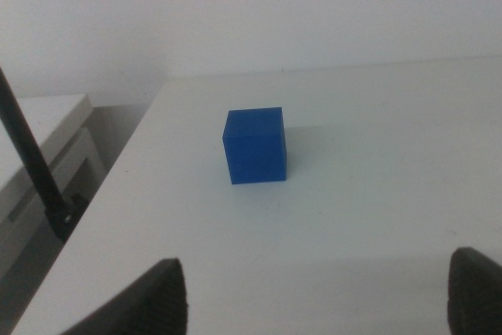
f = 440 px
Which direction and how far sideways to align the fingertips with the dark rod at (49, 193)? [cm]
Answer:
left: 24.0 centimetres
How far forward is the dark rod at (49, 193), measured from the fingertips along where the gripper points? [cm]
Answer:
27.3 centimetres
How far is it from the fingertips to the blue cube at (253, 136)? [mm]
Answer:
259 millimetres
